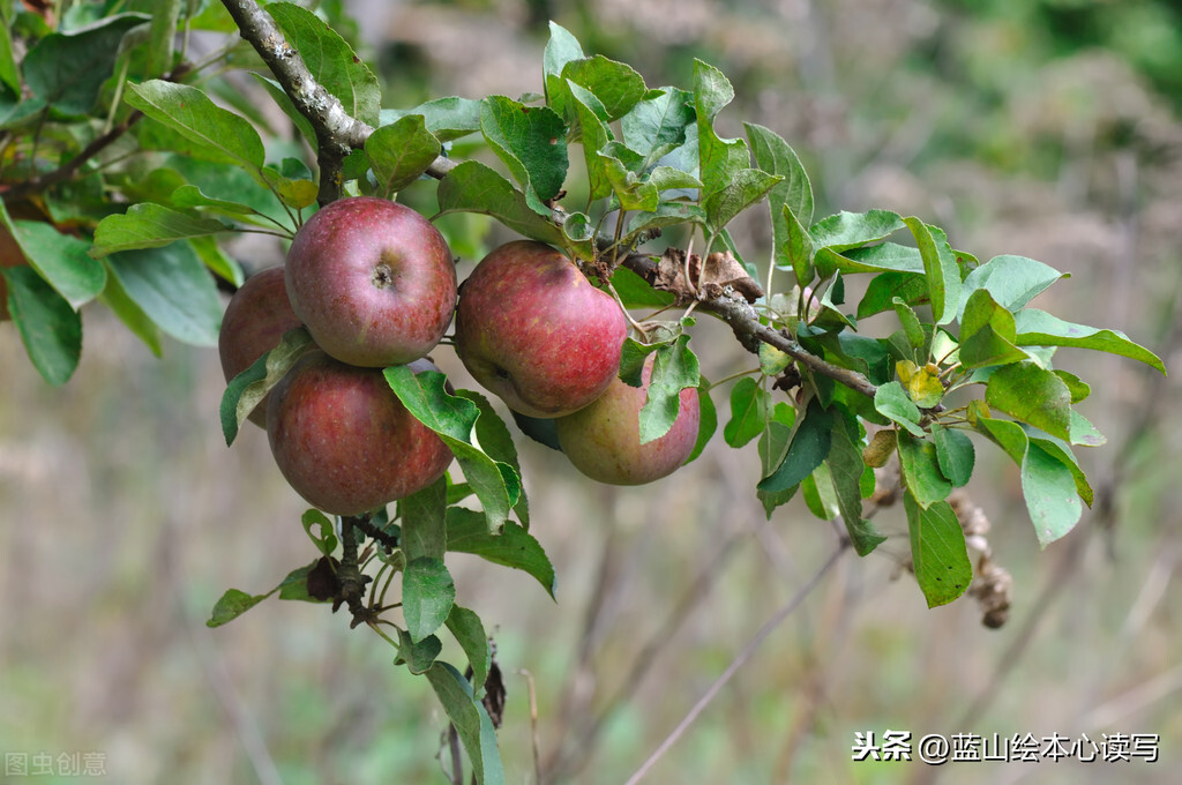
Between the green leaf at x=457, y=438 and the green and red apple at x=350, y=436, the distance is 52 mm.
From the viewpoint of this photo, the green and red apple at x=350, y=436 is 491 mm away.
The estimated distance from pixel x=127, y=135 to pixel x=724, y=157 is 350 mm.
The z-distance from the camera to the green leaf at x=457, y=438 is 465 mm.
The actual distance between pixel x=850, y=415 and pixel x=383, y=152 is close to 223 mm.
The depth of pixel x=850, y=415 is 535 mm.
